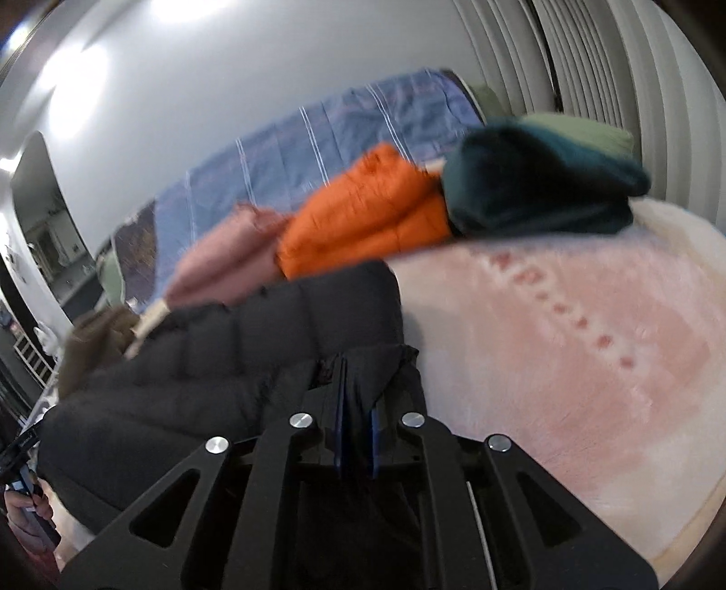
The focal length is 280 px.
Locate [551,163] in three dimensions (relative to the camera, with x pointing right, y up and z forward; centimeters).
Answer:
(18.1, 12.4, 19.4)

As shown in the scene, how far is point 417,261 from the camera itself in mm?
302

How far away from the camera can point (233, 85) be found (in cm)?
97.4

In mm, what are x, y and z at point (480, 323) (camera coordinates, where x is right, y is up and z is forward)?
(93, -21, 198)

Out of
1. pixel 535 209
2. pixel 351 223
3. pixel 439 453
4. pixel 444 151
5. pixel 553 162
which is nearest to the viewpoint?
pixel 439 453

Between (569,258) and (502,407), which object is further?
(569,258)

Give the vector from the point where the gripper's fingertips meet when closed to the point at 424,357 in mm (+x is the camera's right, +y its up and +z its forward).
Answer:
(46, -7, 63)

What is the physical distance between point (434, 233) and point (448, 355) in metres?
0.165

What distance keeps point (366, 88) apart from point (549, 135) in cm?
105.0

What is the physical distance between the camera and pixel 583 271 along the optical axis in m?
0.180

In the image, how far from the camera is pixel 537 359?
0.492 ft

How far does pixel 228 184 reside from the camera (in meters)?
1.031

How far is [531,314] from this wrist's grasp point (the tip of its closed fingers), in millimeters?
139

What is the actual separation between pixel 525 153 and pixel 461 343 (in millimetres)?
188

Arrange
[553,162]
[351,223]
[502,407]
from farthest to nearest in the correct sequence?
[351,223]
[553,162]
[502,407]

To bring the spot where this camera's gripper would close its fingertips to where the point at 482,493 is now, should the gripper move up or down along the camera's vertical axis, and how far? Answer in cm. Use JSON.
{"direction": "down", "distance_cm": 1.9}

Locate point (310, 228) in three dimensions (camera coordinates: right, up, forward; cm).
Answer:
(-5.9, 8.3, 33.4)

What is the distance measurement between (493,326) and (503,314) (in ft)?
0.048

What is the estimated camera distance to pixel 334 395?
0.096 m

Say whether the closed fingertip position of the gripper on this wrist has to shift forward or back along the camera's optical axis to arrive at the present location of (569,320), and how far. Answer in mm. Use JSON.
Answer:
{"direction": "forward", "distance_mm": 26}

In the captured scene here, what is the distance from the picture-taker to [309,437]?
0.074 m

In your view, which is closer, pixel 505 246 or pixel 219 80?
pixel 505 246

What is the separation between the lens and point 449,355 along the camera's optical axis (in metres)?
0.186

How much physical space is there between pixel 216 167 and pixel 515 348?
1.293 meters

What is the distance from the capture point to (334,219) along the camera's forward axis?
1.079ft

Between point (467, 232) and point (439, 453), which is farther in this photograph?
point (467, 232)

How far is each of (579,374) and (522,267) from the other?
123 millimetres
